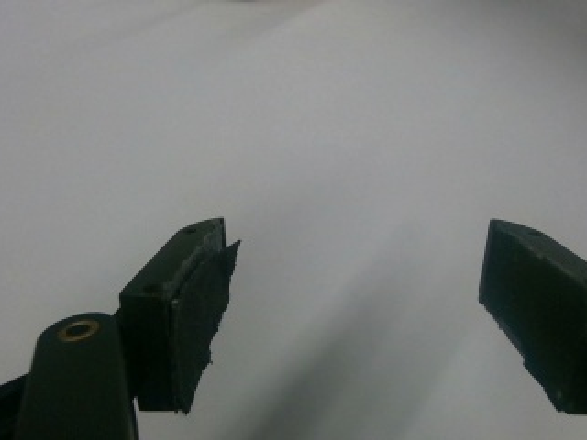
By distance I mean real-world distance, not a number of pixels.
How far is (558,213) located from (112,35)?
271mm

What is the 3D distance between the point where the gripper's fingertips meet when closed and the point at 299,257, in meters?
0.064

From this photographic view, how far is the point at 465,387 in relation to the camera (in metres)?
0.148

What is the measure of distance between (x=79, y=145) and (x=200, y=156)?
0.059 meters

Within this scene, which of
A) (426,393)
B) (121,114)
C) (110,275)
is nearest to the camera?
(426,393)

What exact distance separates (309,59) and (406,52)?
0.064 meters

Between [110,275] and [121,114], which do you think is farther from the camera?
[121,114]

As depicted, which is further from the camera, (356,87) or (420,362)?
(356,87)

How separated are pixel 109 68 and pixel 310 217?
0.485ft

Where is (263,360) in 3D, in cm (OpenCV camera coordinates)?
(-1.1, 5.3, 15.2)

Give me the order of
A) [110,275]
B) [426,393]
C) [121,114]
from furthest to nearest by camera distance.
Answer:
1. [121,114]
2. [110,275]
3. [426,393]

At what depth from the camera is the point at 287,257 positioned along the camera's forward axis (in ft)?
0.571

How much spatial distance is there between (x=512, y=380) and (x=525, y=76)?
195 millimetres

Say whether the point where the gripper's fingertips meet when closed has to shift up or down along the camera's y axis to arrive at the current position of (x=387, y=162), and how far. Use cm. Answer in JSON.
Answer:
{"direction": "up", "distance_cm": 3.8}

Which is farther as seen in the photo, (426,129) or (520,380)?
(426,129)

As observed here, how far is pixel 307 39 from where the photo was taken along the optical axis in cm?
25.4

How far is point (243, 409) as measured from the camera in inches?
5.61

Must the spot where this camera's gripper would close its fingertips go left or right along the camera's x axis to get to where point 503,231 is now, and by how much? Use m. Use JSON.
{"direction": "right", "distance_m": 0.030}

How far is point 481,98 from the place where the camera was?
233 millimetres

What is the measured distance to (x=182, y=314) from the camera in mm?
74

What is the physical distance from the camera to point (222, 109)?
0.219 metres

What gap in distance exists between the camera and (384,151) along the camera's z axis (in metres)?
0.208

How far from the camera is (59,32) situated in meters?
0.247

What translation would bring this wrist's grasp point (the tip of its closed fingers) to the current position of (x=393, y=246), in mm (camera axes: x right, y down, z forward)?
(28, 5, 66)

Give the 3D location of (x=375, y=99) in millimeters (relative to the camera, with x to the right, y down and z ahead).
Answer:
(48, -70, 228)

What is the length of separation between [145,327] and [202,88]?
18.2cm

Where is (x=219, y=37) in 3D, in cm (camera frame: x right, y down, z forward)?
(-4.6, -11.4, 25.1)
